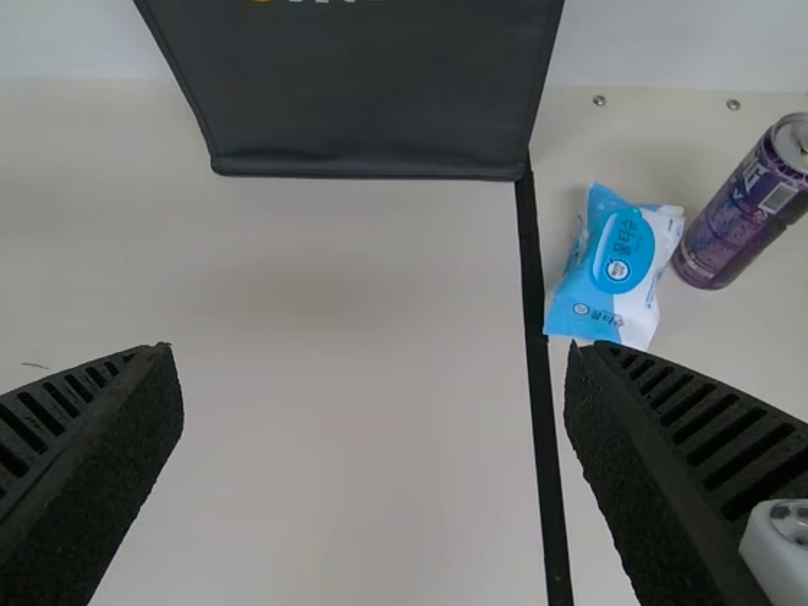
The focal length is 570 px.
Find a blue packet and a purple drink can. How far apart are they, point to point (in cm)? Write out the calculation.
Blue packet: at (624, 244), depth ≈ 44.4 cm
Purple drink can: at (804, 156), depth ≈ 36.4 cm
Offset in the image plane ≈ 10.0 cm
Depth offset = 44.4 - 36.4 = 8.0 cm
Straight-line distance = sqrt(offset in the image plane^2 + depth offset^2) = sqrt(10.0^2 + 8.0^2) = 12.8 cm
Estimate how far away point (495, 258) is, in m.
0.503
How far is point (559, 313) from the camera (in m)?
0.448
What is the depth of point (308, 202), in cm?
52.5
